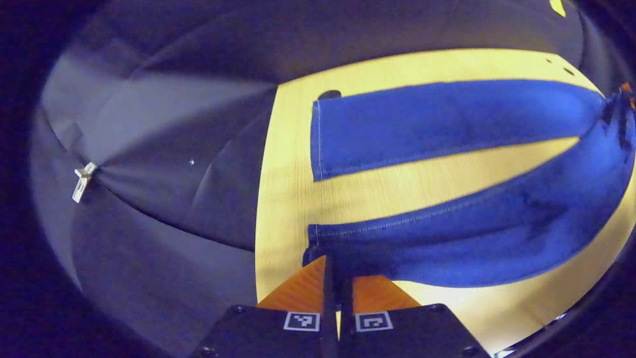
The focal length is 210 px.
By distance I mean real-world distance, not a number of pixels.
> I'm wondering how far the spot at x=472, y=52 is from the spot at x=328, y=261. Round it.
63 centimeters
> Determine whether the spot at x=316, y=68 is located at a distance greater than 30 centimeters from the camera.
Yes
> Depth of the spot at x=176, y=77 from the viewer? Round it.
33 centimeters
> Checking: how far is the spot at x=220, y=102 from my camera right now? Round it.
44 centimeters
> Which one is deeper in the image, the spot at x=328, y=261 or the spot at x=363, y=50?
The spot at x=363, y=50
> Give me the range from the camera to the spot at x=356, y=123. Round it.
33 centimeters
